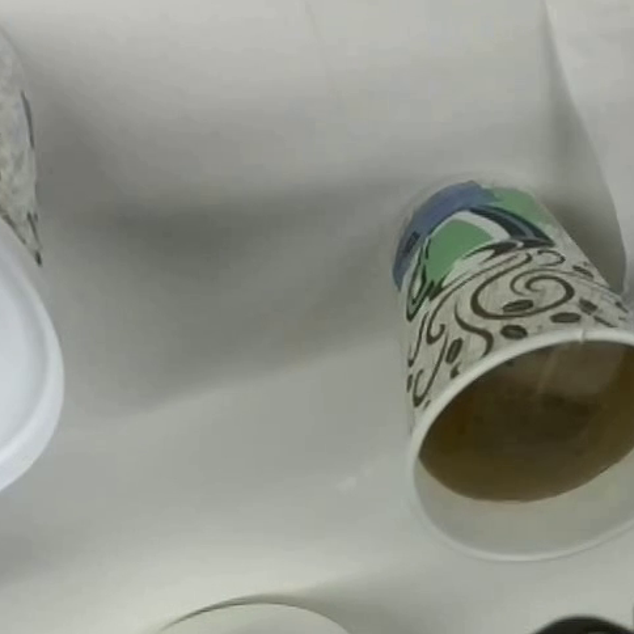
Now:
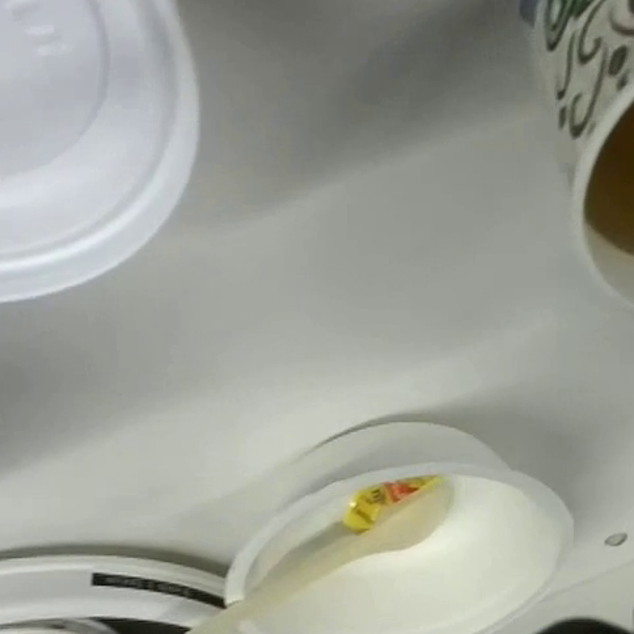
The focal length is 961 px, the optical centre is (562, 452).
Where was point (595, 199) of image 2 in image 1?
[429, 455]
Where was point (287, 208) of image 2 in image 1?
[166, 409]
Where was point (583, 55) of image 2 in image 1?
[430, 336]
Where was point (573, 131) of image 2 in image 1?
[414, 399]
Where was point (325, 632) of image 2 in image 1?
out of view
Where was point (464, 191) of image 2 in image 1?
[337, 405]
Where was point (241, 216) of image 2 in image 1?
[121, 413]
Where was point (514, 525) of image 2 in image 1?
out of view
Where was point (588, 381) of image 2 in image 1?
[448, 574]
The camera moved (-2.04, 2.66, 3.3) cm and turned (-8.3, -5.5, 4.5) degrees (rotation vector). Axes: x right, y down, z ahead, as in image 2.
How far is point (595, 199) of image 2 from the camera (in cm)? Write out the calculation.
Match in image 1: (429, 455)
Lens distortion: small
Without the rotation = (429, 455) rotated by (8.3, 5.5, -4.5) degrees = (516, 322)
Shift in y = 322 - 199 = 123 px
Pixels from centre = 322 - 452 = -130 px
Depth = (focal length · move down - pixels from centre · move ahead) / shift = (961 · 2.66 - (-130) · 3.3) / 123 = (2556.26 - (-429)) / 123 = 2985.26 / 123 = 24.3 cm
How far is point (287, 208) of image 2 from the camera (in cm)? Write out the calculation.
Match in image 1: (166, 409)
Lens distortion: small
Without the rotation = (166, 409) rotated by (8.3, 5.5, -4.5) degrees = (258, 299)
Shift in y = 299 - 208 = 91 px
Pixels from centre = 299 - 452 = -153 px
Depth = (focal length · move down - pixels from centre · move ahead) / shift = (961 · 2.66 - (-153) · 3.3) / 91 = (2556.26 - (-504.9)) / 91 = 3061.16 / 91 = 33.6 cm
